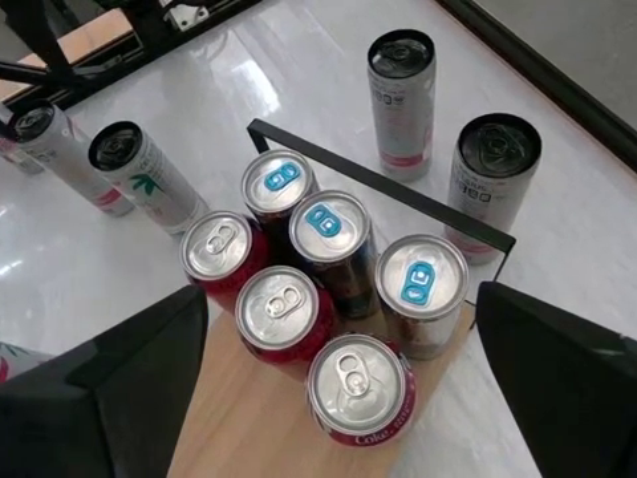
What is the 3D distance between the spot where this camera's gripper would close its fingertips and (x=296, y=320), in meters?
0.16

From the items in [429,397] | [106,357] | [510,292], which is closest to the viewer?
[106,357]

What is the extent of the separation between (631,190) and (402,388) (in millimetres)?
347

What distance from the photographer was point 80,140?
45.2 cm

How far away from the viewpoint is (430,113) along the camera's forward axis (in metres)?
0.40

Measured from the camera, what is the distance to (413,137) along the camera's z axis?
16.36 inches

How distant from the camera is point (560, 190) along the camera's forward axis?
0.44 meters

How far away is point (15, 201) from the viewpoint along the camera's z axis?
23.70 inches

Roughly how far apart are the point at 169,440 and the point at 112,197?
1.616ft

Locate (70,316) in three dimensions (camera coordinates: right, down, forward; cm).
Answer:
(-29.2, 9.2, 49.7)

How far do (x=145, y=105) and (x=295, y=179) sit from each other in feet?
1.45

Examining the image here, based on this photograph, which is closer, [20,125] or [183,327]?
[183,327]

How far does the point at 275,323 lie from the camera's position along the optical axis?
0.873 feet

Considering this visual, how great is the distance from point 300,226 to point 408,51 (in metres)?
0.19

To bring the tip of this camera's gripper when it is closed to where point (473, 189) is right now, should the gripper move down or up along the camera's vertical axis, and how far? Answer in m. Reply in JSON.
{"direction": "up", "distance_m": 0.054}

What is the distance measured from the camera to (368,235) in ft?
0.88

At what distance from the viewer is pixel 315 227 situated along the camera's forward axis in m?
0.28

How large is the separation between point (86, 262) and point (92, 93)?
307 mm

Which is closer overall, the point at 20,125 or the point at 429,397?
the point at 429,397

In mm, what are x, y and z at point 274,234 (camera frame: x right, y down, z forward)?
(-32, -3, 305)

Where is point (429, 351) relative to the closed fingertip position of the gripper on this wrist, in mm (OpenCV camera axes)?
(74, 63, 209)

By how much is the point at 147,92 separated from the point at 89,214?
213 mm

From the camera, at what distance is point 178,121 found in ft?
1.98

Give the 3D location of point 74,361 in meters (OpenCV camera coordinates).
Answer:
(-0.037, 0.019, 0.064)

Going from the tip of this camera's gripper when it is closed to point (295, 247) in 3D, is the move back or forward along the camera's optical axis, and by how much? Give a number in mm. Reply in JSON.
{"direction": "forward", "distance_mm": 164}

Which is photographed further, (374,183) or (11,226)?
(11,226)

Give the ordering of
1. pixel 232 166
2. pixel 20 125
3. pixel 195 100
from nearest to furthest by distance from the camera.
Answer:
pixel 20 125, pixel 232 166, pixel 195 100
